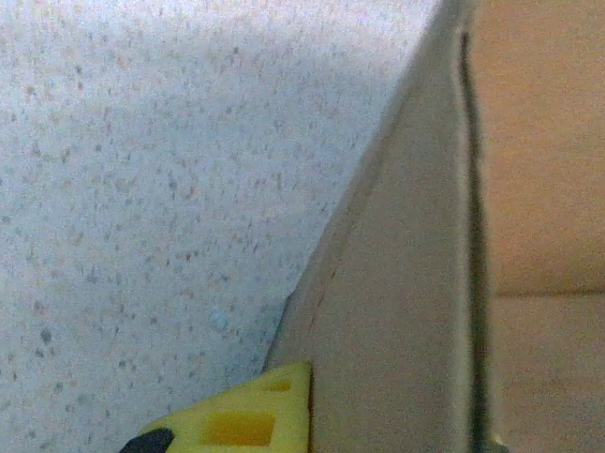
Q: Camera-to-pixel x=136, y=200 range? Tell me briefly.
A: Estimated at 7.7in.
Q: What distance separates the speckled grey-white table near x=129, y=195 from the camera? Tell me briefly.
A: 7.7in, roughly.
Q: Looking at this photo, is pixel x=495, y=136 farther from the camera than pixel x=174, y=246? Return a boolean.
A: false
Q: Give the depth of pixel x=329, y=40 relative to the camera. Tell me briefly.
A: 12.2in, roughly.
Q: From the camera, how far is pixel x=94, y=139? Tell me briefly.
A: Around 8.1in.
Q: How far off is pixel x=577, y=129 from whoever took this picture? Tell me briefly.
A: Roughly 4.9in from the viewpoint.
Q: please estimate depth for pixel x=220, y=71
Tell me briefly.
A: It's 10.1in away.
